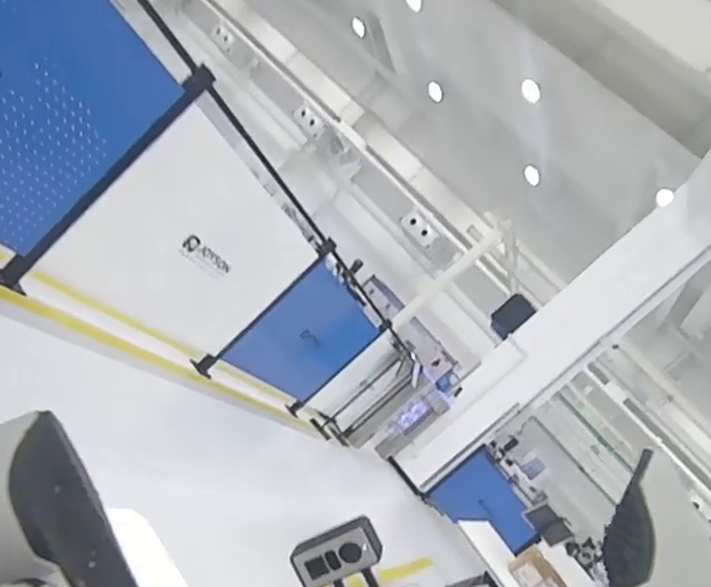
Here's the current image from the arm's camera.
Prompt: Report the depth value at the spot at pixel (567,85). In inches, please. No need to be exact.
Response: 331

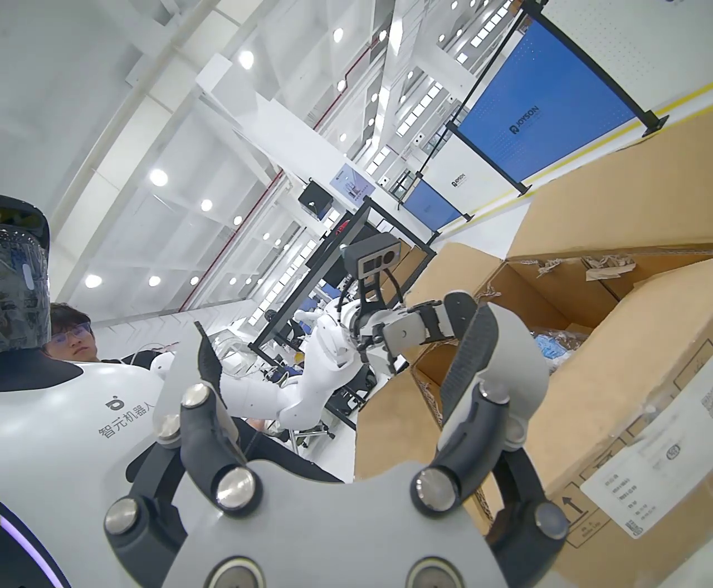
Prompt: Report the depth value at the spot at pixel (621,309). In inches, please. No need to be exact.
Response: 8

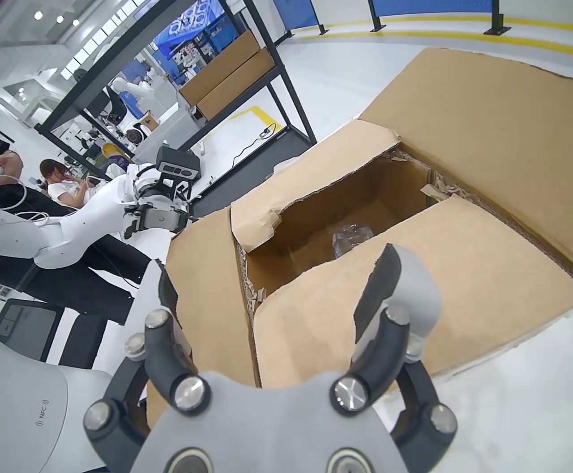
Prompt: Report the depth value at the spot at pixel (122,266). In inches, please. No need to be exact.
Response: 35

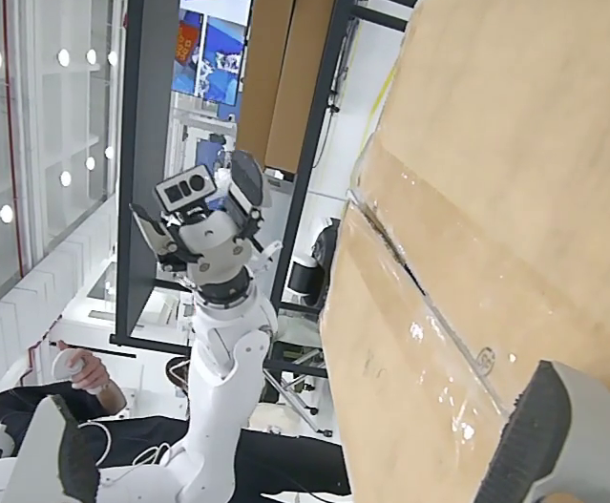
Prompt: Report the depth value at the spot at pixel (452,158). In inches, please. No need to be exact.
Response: 8

